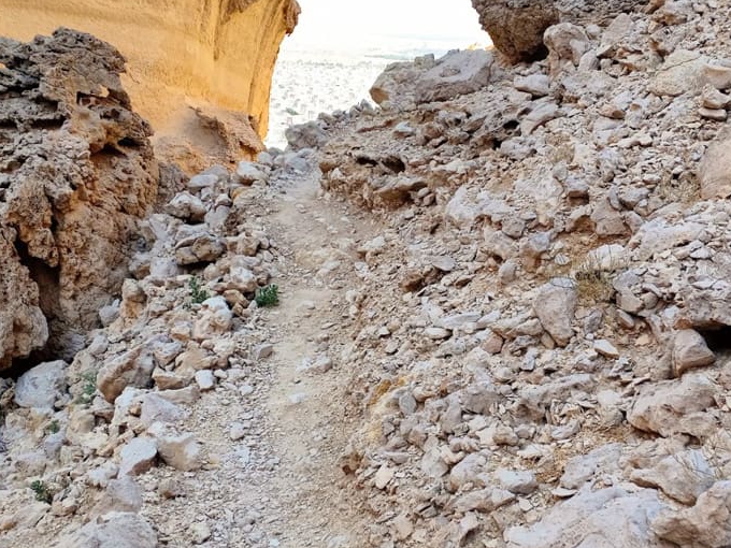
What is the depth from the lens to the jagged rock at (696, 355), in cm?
390.0
